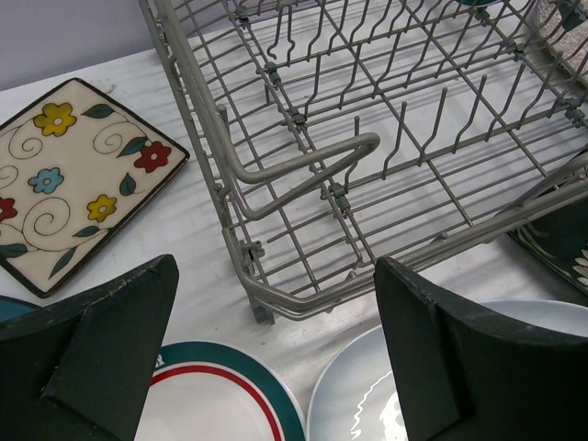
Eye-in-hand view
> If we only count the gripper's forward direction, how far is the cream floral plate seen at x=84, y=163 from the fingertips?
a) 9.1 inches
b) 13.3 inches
a
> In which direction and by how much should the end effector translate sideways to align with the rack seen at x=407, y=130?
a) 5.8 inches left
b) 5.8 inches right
b
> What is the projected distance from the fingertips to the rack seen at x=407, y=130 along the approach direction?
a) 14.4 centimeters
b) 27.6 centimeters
b
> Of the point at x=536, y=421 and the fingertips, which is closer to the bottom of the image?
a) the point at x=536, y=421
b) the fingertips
a
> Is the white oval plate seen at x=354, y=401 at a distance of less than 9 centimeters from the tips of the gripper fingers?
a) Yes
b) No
b
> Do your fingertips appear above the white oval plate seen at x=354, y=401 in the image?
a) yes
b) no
a
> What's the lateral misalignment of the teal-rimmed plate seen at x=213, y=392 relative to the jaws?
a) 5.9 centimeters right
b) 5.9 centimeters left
b
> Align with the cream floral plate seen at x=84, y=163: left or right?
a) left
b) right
a
